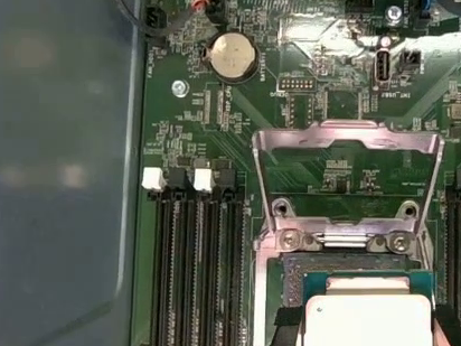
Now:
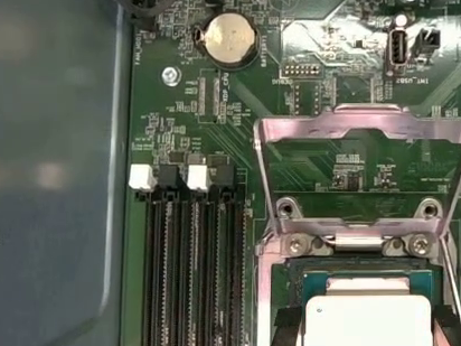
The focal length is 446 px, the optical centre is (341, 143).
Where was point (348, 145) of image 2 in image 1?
[337, 152]
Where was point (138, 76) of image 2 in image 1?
[150, 88]
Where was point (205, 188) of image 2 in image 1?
[209, 189]
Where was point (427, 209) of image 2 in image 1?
[408, 211]
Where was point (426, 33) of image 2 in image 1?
[408, 53]
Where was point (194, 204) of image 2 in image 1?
[199, 203]
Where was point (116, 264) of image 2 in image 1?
[129, 256]
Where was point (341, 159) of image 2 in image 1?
[331, 164]
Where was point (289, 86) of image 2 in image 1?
[285, 99]
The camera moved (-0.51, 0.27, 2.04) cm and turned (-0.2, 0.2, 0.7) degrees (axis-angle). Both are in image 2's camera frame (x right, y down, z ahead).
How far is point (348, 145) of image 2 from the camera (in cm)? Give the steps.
In image 1: (337, 152)
Lens distortion: small
Corrected for the turn = (337, 152) rotated by (0.2, -0.2, -0.7) degrees = (336, 151)
Parallax in x = 336 - 348 = -12 px
Pixels from centre = 336 - 341 = -5 px
Depth = (focal length · move right - pixels from centre · move ahead) / parallax = (446 · (-0.51) - (-5) · 2.04) / (-12) = (-227.46 - (-10.2)) / (-12) = -217.26 / (-12) = 18.1 cm
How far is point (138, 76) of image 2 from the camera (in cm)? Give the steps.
In image 1: (150, 88)
Lens distortion: small
Corrected for the turn = (150, 88) rotated by (0.2, -0.2, -0.7) degrees = (147, 89)
Parallax in y = 89 - 76 = 13 px
Pixels from centre = 89 - 143 = -54 px
Depth = (focal length · move down - pixels from centre · move ahead) / parallax = (446 · 0.27 - (-54) · 2.04) / 13 = (120.42 - (-110.16)) / 13 = 230.58 / 13 = 17.7 cm
